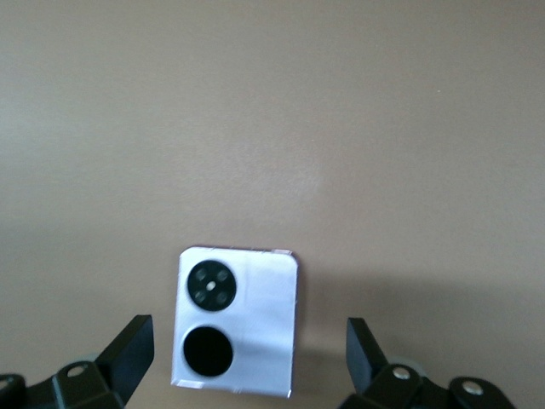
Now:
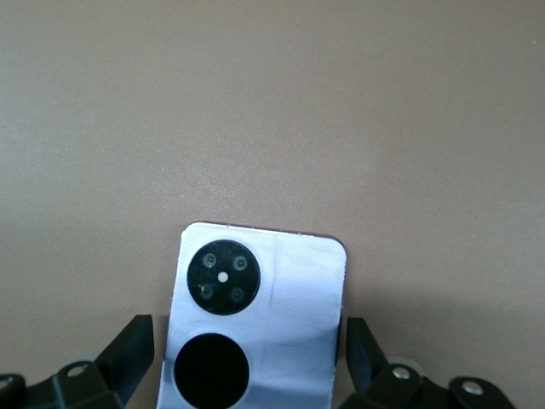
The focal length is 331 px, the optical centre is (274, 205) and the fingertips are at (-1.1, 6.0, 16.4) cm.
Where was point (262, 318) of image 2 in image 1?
[239, 313]
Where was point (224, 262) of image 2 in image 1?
[211, 275]
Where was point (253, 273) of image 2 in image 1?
[232, 281]
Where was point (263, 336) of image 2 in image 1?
[241, 326]
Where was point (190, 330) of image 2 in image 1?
[191, 323]
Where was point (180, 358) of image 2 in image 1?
[185, 342]
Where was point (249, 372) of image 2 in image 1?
[233, 352]
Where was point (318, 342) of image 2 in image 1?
[282, 328]
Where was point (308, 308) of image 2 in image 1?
[271, 304]
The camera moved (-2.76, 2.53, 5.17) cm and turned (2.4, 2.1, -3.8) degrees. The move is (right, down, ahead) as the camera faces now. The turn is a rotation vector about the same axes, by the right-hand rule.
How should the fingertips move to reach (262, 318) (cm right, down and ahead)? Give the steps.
In image 1: (239, 313)
Lens distortion: small
Corrected for the turn = (239, 313) rotated by (-2.4, -2.1, 3.8) degrees = (218, 326)
Disparity in x = 218 - 262 = -44 px
Pixels from centre = 218 - 274 = -56 px
Depth = (focal length × move right - pixels from centre × move ahead) / disparity = (331 × (-2.76) - (-56) × 5.17) / (-44) = (-913.56 - (-289.52)) / (-44) = -624.04 / (-44) = 14.2 cm
Right of the camera = (x - centre x) × depth / focal length = (262 - 274) × 14.2 / 331 = -0.5 cm
Down from the camera = (y - centre y) × depth / focal length = (318 - 205) × 14.2 / 331 = 4.8 cm
Offset = (right, down, depth) - fingertips = (-0.5, 4.8, 14.2) - (-1.1, 6.0, 16.4) = (0.6, -1.2, -2.2) cm
If I closed now, would that point be between the fingertips? maybe
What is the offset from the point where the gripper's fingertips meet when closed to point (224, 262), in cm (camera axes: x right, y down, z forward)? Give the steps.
In image 1: (211, 275)
Lens distortion: small
Corrected for the turn = (211, 275) rotated by (-2.4, -2.1, 3.8) degrees = (193, 285)
Disparity in x = 193 - 224 = -31 px
Pixels from centre = 193 - 274 = -81 px
Depth = (focal length × move right - pixels from centre × move ahead) / disparity = (331 × (-2.76) - (-81) × 5.17) / (-31) = (-913.56 - (-418.77)) / (-31) = -494.79 / (-31) = 16.0 cm
Right of the camera = (x - centre x) × depth / focal length = (224 - 274) × 16.0 / 331 = -2.4 cm
Down from the camera = (y - centre y) × depth / focal length = (262 - 205) × 16.0 / 331 = 2.8 cm
Offset = (right, down, depth) - fingertips = (-2.4, 2.8, 16.0) - (-1.1, 6.0, 16.4) = (-1.3, -3.2, -0.4) cm
If I closed now, would that point be between the fingertips? no
